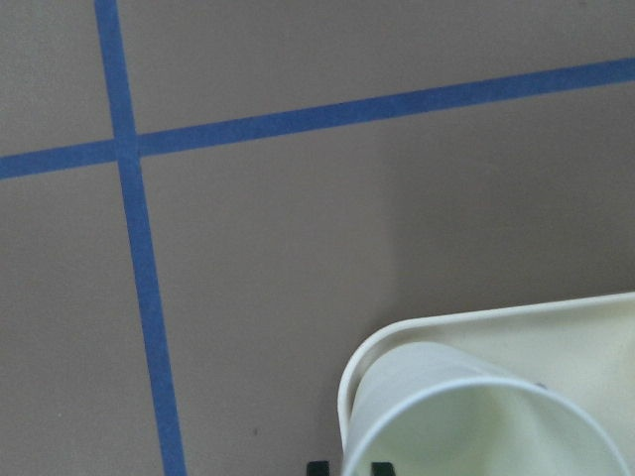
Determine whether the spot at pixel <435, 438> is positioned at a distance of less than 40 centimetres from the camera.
Yes
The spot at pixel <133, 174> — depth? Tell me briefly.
In camera coordinates, the spot at pixel <133, 174> has a depth of 20.5 centimetres.
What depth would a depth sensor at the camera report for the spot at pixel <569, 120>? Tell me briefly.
In camera coordinates, the spot at pixel <569, 120> has a depth of 19.9 centimetres.
